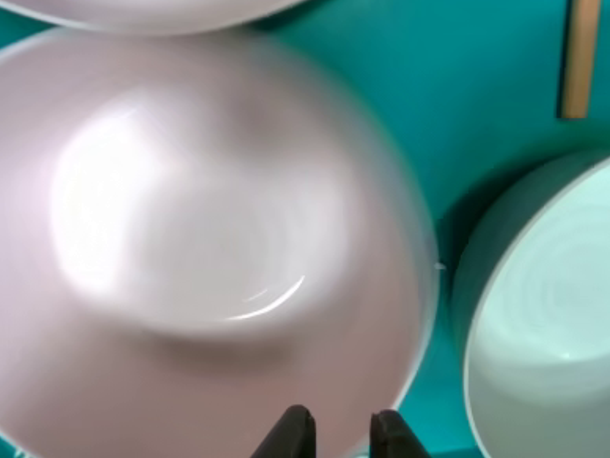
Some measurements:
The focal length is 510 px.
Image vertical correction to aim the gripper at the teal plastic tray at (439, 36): up
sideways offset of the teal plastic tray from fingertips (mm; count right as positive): 29
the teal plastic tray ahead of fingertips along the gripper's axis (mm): 94
